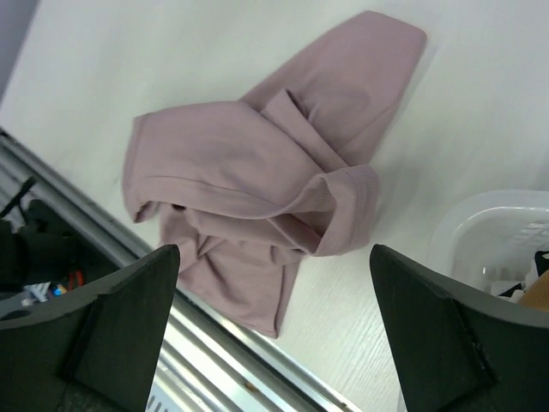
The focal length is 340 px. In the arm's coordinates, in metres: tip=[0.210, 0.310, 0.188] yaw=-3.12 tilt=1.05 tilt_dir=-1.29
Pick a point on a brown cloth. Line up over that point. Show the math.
Brown cloth: at (260, 182)
Going straight down, the gripper lands at: (338, 251)
Gap right in the image: about -0.071 m
Gap up in the image: about 0.062 m
Image right, in the arm's axes = (cos(yaw), sin(yaw)) = (cos(-3.12), sin(-3.12)) = (-1.000, -0.022)
Image up, in the arm's axes = (-sin(yaw), cos(yaw)) = (0.022, -1.000)
Move = gap right * image right + gap up * image up = -0.071 * (-1.000, -0.022) + 0.062 * (0.022, -1.000) = (0.072, -0.060) m
Goal = tip + move = (0.210, 0.310) + (0.072, -0.060) = (0.282, 0.250) m
Length of the move = sqrt(0.072^2 + (-0.060)^2) = 0.094 m
Lined up already (within 0.02 m)? 0.094 >= 0.02, so no
